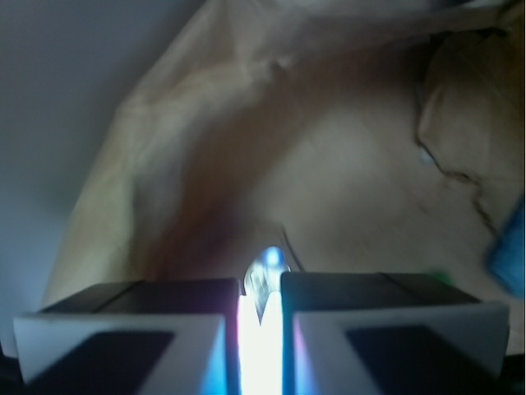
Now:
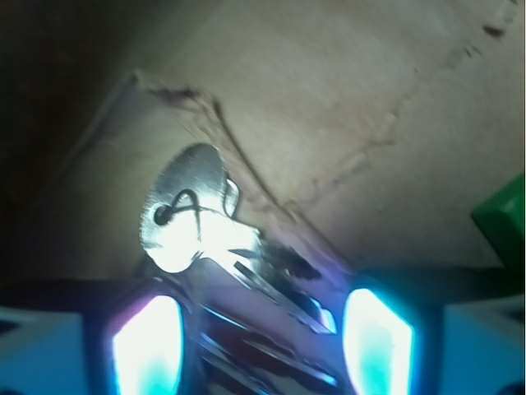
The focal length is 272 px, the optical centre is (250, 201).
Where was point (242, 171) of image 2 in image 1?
[296, 267]
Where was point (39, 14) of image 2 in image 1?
[203, 188]
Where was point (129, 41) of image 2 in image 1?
[241, 194]
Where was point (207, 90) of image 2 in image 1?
[280, 224]
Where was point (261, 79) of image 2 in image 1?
[307, 222]
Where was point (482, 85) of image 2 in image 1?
[411, 238]
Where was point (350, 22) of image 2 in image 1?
[353, 199]
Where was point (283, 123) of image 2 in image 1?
[316, 246]
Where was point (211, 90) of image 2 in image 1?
[282, 225]
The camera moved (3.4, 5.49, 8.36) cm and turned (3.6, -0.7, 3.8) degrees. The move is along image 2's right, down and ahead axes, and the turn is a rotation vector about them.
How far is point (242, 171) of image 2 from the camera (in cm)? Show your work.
Same point in image 1: (296, 267)
Lens distortion: small
Corrected for the turn = (296, 267) rotated by (-3.6, 0.7, -3.8) degrees = (305, 282)
Disparity in y = 282 - 171 = 111 px
Pixels from centre = 282 - 201 = 81 px
Depth = (focal length × move down - pixels from centre × move ahead) / disparity = (272 × 5.49 - 81 × 8.36) / 111 = (1493.28 - 677.16) / 111 = 816.12 / 111 = 7.4 cm
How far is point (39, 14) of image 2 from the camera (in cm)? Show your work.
Same point in image 1: (203, 188)
Lens distortion: too large to triangulate
Estimated depth ≈ 6.6 cm
